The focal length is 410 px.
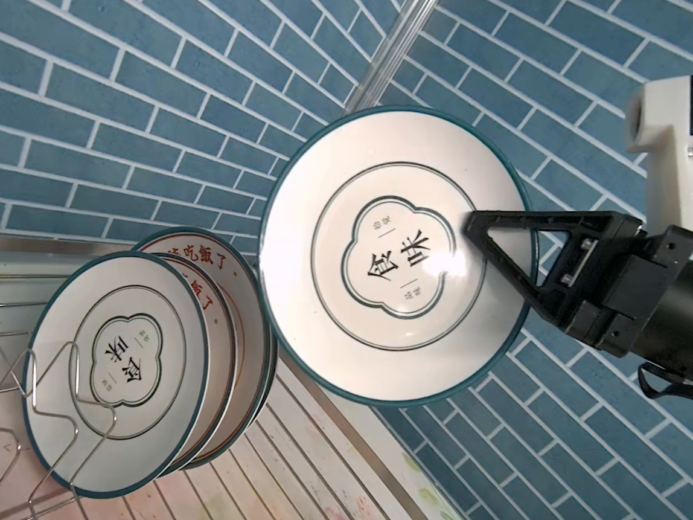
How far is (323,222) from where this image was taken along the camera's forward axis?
0.28 m

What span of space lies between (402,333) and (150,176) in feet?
1.52

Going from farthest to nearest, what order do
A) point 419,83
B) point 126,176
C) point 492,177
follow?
1. point 419,83
2. point 126,176
3. point 492,177

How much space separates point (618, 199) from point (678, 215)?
0.44m

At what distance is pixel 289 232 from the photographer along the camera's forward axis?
0.27 metres

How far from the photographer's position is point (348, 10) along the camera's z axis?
66.4 centimetres

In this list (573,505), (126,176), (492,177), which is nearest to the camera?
(492,177)

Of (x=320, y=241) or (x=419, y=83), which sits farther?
(x=419, y=83)

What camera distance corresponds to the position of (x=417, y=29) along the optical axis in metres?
0.76

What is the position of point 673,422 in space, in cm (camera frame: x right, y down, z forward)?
(44.2, 20.8, 56.8)

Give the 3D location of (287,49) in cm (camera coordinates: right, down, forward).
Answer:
(-9.1, -28.0, 62.1)

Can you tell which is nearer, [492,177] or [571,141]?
[492,177]

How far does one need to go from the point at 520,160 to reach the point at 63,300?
0.64 m

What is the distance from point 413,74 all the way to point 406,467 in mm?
629

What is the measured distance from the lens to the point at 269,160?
2.391 feet

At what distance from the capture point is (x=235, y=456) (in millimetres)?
428

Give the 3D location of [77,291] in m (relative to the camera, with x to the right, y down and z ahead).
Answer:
(-0.236, 0.026, 0.336)

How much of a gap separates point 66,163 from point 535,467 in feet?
2.56

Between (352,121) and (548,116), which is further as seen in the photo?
(548,116)

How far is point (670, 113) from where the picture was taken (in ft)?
0.76

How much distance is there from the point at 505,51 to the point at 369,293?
57.9cm

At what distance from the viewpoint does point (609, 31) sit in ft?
2.08

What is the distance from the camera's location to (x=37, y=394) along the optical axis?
0.31 metres
